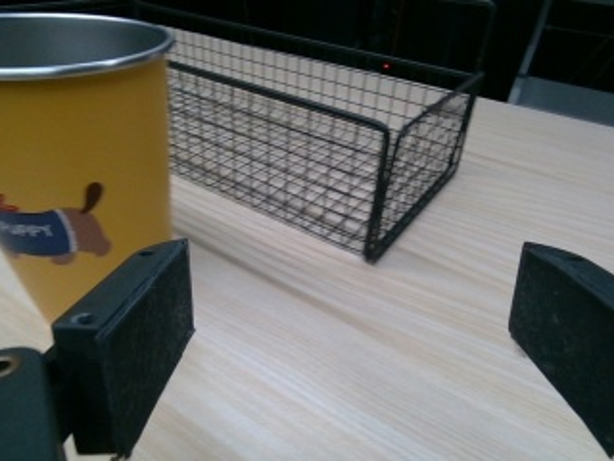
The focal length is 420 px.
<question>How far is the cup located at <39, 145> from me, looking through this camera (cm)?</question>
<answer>about 12.2 cm</answer>
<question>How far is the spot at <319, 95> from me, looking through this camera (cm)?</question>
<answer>about 46.9 cm</answer>
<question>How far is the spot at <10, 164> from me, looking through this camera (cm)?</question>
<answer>about 12.4 cm</answer>
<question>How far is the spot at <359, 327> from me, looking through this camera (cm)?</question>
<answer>about 19.4 cm</answer>
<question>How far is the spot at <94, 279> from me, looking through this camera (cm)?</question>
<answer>about 15.9 cm</answer>
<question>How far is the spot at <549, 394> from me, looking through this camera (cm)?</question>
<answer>about 17.0 cm</answer>
